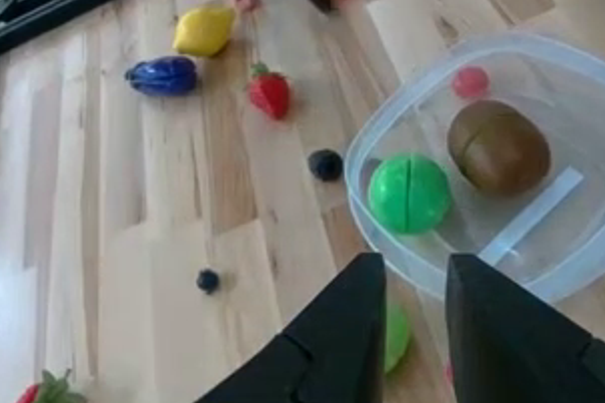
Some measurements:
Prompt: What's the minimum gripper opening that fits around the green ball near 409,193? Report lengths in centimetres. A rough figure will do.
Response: 5 centimetres

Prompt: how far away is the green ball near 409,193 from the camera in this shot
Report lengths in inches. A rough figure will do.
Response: 15 inches

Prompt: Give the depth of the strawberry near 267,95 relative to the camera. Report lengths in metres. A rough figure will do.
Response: 0.50 metres

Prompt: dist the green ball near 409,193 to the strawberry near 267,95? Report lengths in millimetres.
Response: 180 millimetres

